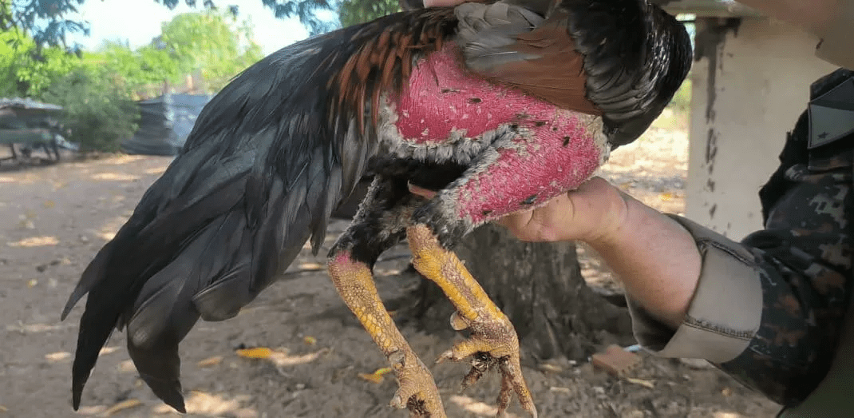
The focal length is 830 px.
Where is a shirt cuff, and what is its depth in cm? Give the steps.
Location: (709, 304)
Edges: (674, 356), (745, 248)
Size in pixels = sqrt((745 - 674)^2 + (356 - 248)^2) = 129 px
Physical size ≈ 12.7 cm
Distance = focal length * physical size / size in pixels = 830 * 12.7 / 129 = 81.7 cm
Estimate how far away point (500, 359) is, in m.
0.68
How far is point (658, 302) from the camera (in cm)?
83.7
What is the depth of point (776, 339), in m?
0.80
